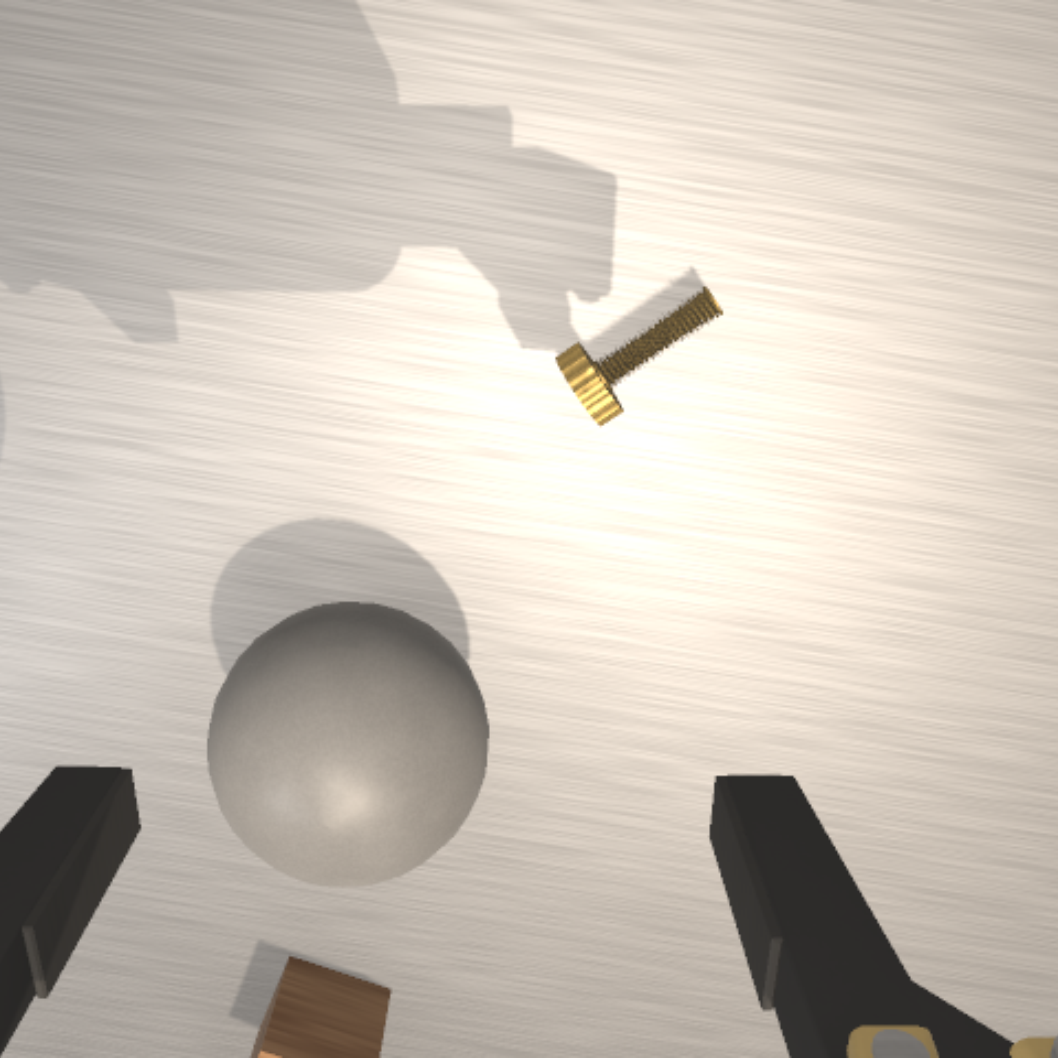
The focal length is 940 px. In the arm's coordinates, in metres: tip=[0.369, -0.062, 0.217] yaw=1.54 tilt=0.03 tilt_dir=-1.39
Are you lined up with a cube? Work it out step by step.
Cube: pixel (322, 1015)
Going straight down, the gripper lands at: (476, 488)
Offset right in the picture: about -0.045 m
Offset up in the picture: about -0.162 m
Picture right, in the arm's axes = (cos(yaw), sin(yaw)) = (cos(1.54), sin(1.54)) = (0.031, 1.000)
Picture up, in the arm's axes = (-sin(yaw), cos(yaw)) = (-1.000, 0.031)
Move = offset right * picture right + offset up * picture up = -0.045 * (0.031, 1.000) + (-0.162) * (-1.000, 0.031) = (0.161, -0.050) m
New position = tip + move = (0.369, -0.062) + (0.161, -0.050) = (0.530, -0.112) m
Length of the move = sqrt(0.161^2 + (-0.050)^2) = 0.169 m
Lined up (within 0.02 m)? 0.169 >= 0.02, so no
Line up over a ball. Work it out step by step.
Ball: pixel (347, 743)
Going straight down, the gripper lands at: (476, 488)
Offset right in the picture: about -0.023 m
Offset up in the picture: about -0.036 m
Picture right, in the arm's axes = (cos(yaw), sin(yaw)) = (cos(1.54), sin(1.54)) = (0.031, 1.000)
Picture up, in the arm's axes = (-sin(yaw), cos(yaw)) = (-1.000, 0.031)
Move = offset right * picture right + offset up * picture up = -0.023 * (0.031, 1.000) + (-0.036) * (-1.000, 0.031) = (0.035, -0.024) m
New position = tip + move = (0.369, -0.062) + (0.035, -0.024) = (0.404, -0.086) m
Length of the move = sqrt(0.035^2 + (-0.024)^2) = 0.042 m
Lined up before moving (within 0.02 m)? 0.042 >= 0.02, so no
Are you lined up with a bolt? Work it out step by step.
Bolt: pixel (605, 375)
Going straight down, the gripper lands at: (476, 488)
Offset right in the picture: about 0.030 m
Offset up in the picture: about 0.032 m
Picture right, in the arm's axes = (cos(yaw), sin(yaw)) = (cos(1.54), sin(1.54)) = (0.031, 1.000)
Picture up, in the arm's axes = (-sin(yaw), cos(yaw)) = (-1.000, 0.031)
Move = offset right * picture right + offset up * picture up = 0.030 * (0.031, 1.000) + 0.032 * (-1.000, 0.031) = (-0.031, 0.031) m
New position = tip + move = (0.369, -0.062) + (-0.031, 0.031) = (0.338, -0.031) m
Length of the move = sqrt((-0.031)^2 + 0.031^2) = 0.044 m
Lined up (within 0.02 m)? 0.044 >= 0.02, so no
